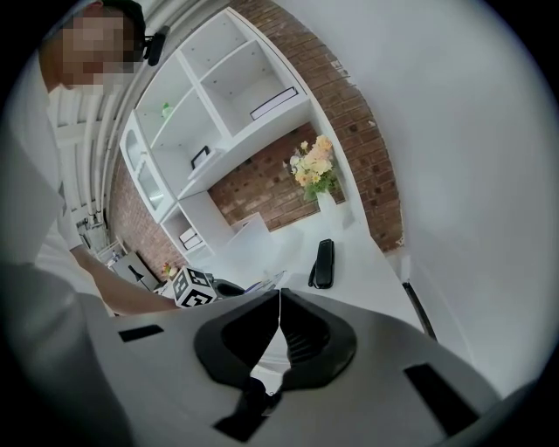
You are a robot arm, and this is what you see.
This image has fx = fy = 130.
Relative to the camera, the spot at (198, 202) sits at a depth of 67.0 centimeters.
As the crow flies, the spot at (189, 140) to the spot at (295, 134) is 62.9 centimeters.
The estimated distance from the spot at (216, 291) to the spot at (198, 202) is 55.7 centimeters.
Along the camera's viewing axis, the spot at (238, 147) is 43.2 centimeters out.
In the comparison between the spot at (189, 140) and the spot at (216, 291), the closer to the camera is the spot at (216, 291).
In camera coordinates, the spot at (299, 245) has a depth of 64.7 centimeters.
